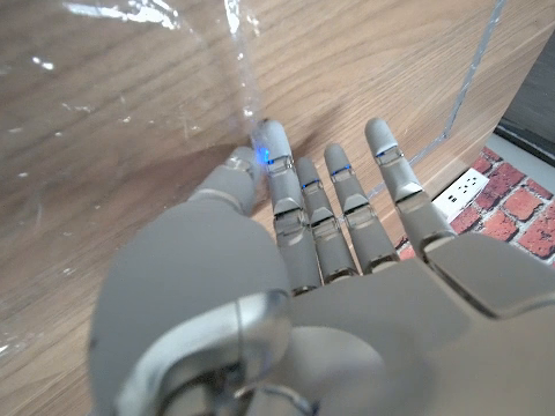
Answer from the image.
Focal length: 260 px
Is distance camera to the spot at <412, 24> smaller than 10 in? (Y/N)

Y

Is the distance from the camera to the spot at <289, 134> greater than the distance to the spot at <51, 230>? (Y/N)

Y

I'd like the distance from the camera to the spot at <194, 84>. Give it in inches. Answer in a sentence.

The spot at <194, 84> has a depth from the camera of 4.8 in.

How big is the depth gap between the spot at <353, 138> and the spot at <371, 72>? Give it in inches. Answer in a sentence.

Relative to the camera, the spot at <353, 138> is deeper than the spot at <371, 72> by 1.4 in.

